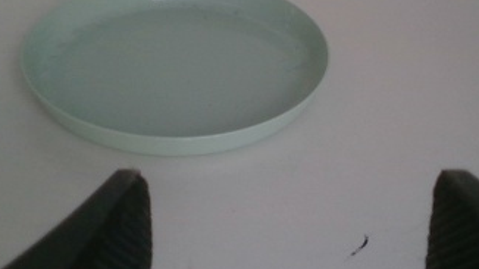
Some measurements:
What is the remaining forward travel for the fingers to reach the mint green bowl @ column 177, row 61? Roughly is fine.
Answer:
29 cm
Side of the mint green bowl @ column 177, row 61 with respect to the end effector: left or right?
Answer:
left
